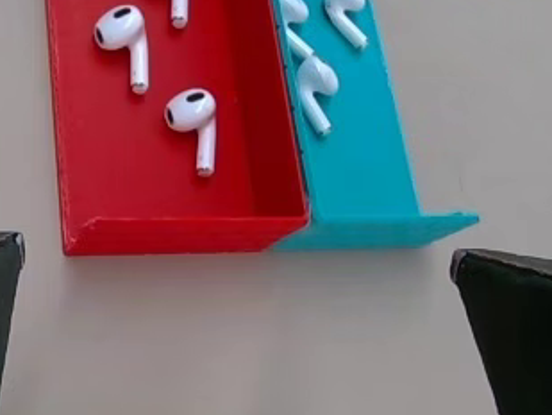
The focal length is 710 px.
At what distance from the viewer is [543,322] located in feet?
0.276

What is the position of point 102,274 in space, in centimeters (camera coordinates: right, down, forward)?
(-5.7, 2.2, 22.6)

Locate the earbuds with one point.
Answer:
(136, 59)

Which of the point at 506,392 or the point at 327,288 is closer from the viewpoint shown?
the point at 506,392

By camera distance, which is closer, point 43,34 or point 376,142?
point 43,34

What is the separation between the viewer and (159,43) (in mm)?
267

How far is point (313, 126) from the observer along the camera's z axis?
0.286 metres

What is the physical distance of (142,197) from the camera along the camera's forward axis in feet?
0.789

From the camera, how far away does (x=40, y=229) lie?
0.727ft

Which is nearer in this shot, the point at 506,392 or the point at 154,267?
the point at 506,392

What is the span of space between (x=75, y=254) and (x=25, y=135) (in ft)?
0.148

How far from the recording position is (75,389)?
0.210 m

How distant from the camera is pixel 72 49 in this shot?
248 mm

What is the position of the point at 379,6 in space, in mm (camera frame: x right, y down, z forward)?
(47, -94, 337)

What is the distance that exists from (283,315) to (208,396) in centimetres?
4.2

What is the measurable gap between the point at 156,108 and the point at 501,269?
0.601 feet

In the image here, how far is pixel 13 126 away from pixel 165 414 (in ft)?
0.352

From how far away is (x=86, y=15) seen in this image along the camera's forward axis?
0.255 meters
